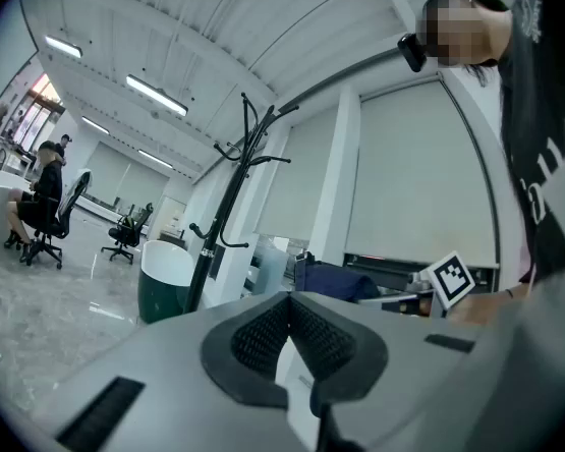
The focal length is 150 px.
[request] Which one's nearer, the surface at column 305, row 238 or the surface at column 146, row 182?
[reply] The surface at column 305, row 238.
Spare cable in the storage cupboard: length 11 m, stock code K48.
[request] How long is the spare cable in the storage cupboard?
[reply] 11 m long
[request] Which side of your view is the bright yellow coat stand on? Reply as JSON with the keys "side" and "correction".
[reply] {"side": "left of centre", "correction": "The coat stand is black, not bright yellow."}
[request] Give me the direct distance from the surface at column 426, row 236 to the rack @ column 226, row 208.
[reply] About 0.90 meters.
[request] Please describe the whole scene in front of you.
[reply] I'm looking up at a tilted angle across a light-coloured surface, with my dark gripper jaws in the foreground and a person in a black top at the right beside a black-and-white square marker. Behind them are tall windows with pale blinds, a black coat stand and a green and white bin. Further back on the left, people and black swivel chairs can be seen under long ceiling lights.
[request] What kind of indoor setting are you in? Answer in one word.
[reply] Office
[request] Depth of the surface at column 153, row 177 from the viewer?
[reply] About 4.25 meters.
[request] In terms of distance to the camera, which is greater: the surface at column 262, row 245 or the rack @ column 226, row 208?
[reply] The surface at column 262, row 245.
